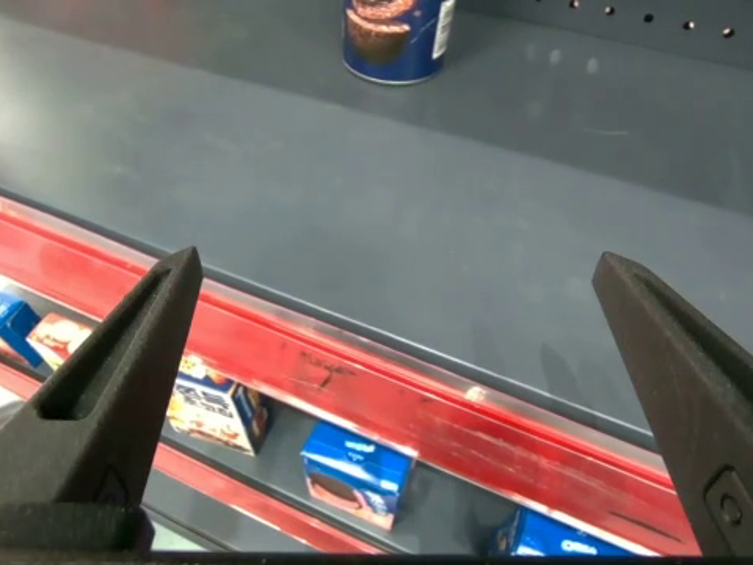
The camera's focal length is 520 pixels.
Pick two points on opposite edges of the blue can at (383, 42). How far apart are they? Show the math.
Actual span ≈ 6.8 cm
Edge pixels: (344, 42), (447, 42)
Apparent span = 447 - 344 = 103 px
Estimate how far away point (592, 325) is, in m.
0.235
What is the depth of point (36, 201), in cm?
27.1
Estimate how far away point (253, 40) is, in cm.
36.4
